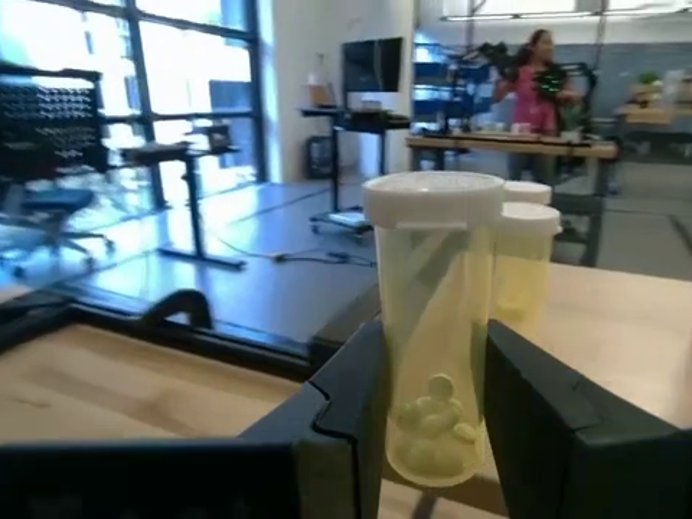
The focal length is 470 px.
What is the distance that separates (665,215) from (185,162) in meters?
4.23

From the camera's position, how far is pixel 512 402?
77 millimetres

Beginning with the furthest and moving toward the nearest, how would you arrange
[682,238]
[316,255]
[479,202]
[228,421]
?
[682,238]
[316,255]
[228,421]
[479,202]

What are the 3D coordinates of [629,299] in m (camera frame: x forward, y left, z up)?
(0.241, -0.155, -0.022)

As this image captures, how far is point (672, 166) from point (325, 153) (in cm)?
379.8

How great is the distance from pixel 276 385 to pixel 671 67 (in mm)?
5798

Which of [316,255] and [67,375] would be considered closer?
[67,375]

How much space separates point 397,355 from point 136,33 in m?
4.43

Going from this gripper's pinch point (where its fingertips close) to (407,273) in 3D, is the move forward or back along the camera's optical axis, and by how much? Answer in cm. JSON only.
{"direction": "back", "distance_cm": 2.2}

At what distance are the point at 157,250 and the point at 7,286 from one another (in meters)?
2.90

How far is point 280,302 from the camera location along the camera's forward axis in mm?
2627

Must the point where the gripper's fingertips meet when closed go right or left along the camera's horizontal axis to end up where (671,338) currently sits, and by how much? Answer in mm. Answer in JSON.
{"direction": "right", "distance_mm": 128}

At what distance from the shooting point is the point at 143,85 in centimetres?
392.9

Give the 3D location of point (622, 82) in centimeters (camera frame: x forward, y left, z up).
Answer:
(481.6, -302.2, 193.8)

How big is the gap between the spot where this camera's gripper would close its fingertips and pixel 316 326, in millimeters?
2272

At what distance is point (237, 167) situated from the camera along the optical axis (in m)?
4.92

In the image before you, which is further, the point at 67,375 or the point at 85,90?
the point at 85,90

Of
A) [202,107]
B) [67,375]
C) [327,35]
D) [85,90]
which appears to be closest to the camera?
[67,375]

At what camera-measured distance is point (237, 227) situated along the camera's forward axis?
3901 mm

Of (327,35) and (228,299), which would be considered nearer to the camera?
(228,299)

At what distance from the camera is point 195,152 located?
2740mm

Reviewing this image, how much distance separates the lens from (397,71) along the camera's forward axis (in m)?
3.12

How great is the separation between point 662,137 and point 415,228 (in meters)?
5.98

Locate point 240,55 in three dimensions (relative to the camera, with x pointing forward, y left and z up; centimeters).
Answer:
(469.4, 102.9, 200.5)

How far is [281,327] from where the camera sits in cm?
234.4

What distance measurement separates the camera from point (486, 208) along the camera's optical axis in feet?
0.26

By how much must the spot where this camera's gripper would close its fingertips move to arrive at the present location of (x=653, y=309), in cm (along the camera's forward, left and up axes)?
(12.1, -13.9, -0.8)
